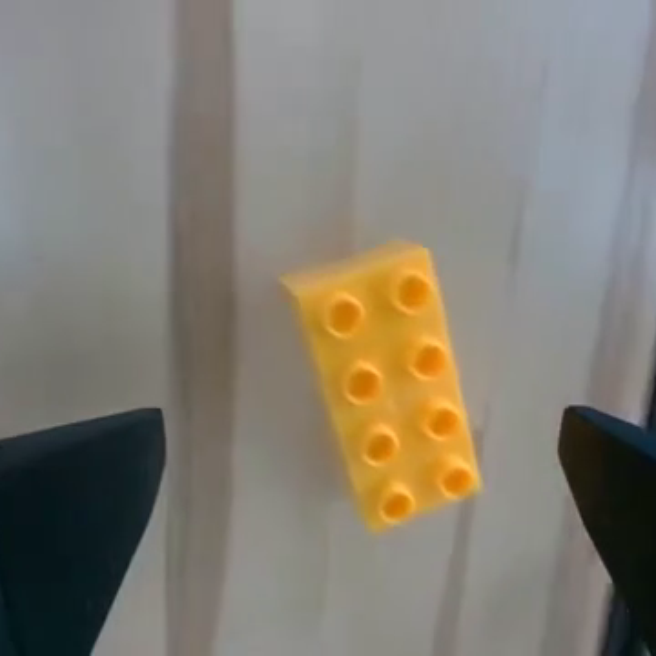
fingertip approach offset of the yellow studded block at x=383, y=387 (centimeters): 2
